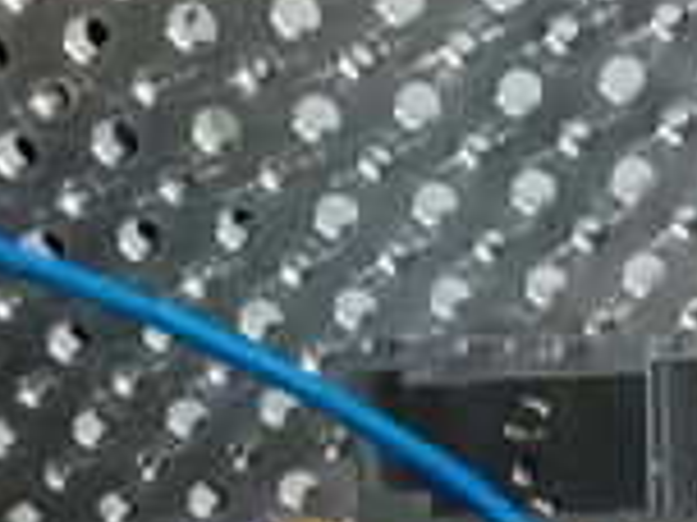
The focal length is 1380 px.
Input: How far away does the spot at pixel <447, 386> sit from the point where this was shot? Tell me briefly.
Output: Approximately 16.0 centimeters.
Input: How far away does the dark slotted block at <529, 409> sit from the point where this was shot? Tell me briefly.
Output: Approximately 16.1 centimeters.
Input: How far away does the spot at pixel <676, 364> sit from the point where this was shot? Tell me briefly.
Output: Approximately 16.5 centimeters.
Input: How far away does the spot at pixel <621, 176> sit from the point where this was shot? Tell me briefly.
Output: Approximately 27.0 centimeters.
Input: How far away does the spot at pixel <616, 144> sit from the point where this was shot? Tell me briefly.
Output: Approximately 26.8 centimeters.
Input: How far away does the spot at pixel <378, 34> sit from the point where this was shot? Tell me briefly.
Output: Approximately 26.9 centimeters.
